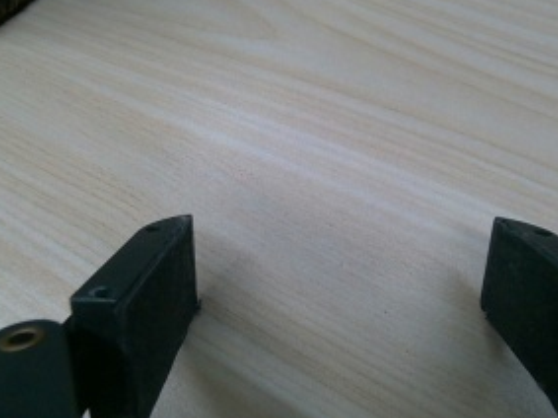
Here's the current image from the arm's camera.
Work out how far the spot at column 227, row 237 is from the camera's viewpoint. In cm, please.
11.6cm

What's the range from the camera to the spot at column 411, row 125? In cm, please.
13.1cm

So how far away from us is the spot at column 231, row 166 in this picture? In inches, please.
5.0in

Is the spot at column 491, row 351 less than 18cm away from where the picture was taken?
yes

